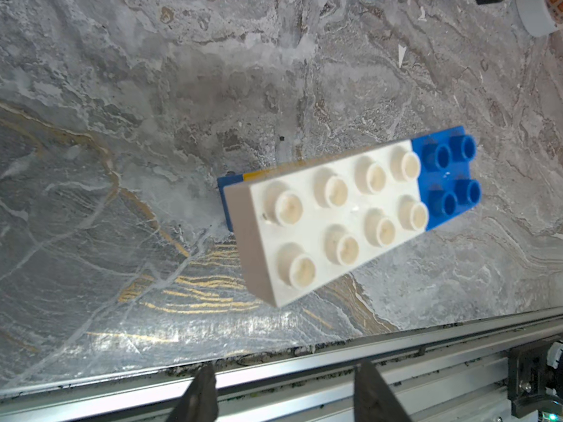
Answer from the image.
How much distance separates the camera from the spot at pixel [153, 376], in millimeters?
183 millimeters
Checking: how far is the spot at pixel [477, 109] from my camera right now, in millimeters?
331 millimeters
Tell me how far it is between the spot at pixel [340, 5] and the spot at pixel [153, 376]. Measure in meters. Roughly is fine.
0.26 meters
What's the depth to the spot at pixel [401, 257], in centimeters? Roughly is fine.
28 centimeters
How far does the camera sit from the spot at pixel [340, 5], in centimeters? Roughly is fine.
24 centimeters
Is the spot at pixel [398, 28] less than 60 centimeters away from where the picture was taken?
yep
